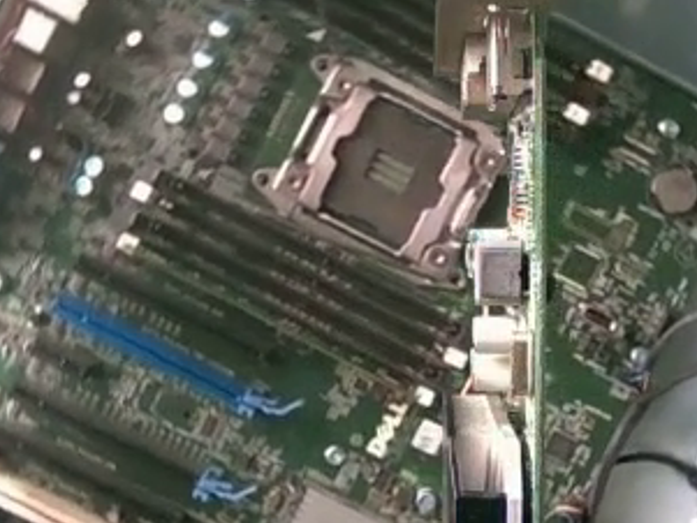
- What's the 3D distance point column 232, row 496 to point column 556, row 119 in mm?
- 212 millimeters
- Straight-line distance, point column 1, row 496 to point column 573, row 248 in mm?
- 266 millimeters
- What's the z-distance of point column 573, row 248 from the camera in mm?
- 392 millimeters
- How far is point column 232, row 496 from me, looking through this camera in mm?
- 389 millimeters
